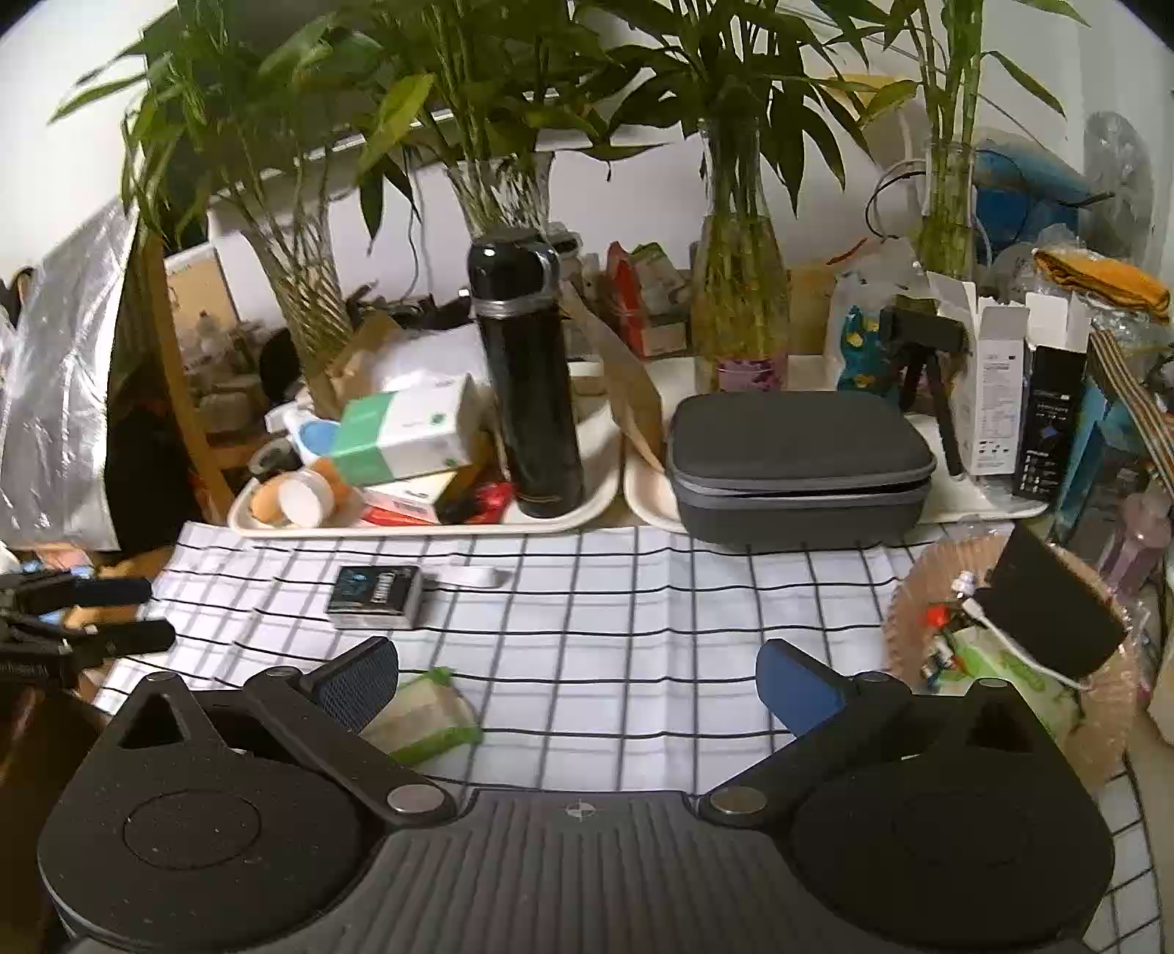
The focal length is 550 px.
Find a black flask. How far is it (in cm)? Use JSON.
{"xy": [511, 263], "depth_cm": 34.4}
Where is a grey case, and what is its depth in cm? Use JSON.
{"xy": [784, 468], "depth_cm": 36.9}
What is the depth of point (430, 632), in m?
0.40
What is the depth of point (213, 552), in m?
0.50
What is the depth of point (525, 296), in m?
0.36
